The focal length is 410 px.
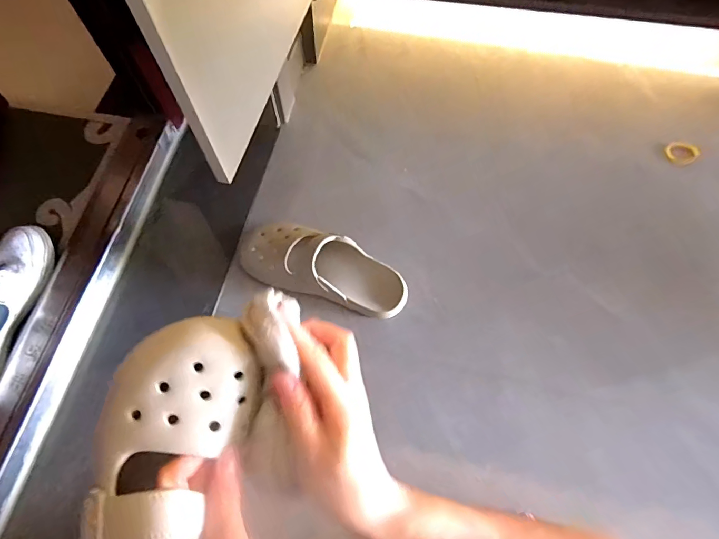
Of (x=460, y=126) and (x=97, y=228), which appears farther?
(x=460, y=126)

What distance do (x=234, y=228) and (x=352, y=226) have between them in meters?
0.226

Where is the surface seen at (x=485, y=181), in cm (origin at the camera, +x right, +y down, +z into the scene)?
(21.8, -15.4, 74.5)

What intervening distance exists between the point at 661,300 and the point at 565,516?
1.092 ft

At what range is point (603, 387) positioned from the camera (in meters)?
0.605

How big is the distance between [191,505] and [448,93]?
79.0 centimetres

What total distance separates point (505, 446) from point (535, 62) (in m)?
0.710

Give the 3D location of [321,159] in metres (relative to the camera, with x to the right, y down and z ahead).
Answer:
(-0.071, -0.197, 0.737)

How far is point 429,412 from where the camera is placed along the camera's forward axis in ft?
1.895

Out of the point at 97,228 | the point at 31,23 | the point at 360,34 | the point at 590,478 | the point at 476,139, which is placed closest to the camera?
the point at 590,478

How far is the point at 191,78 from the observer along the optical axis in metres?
0.387

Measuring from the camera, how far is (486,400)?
0.590 meters

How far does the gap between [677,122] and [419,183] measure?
479 mm

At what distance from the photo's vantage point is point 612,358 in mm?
616

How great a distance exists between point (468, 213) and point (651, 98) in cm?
43.0

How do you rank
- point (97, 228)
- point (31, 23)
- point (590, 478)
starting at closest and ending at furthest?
point (590, 478), point (97, 228), point (31, 23)

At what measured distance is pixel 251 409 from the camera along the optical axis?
288 millimetres

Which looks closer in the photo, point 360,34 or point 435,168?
point 435,168

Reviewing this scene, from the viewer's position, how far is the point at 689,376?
61.5cm

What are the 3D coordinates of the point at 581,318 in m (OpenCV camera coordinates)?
(0.317, 0.071, 0.627)

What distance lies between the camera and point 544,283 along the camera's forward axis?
0.655m

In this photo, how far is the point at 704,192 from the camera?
0.762 meters

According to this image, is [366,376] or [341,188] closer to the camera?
[366,376]
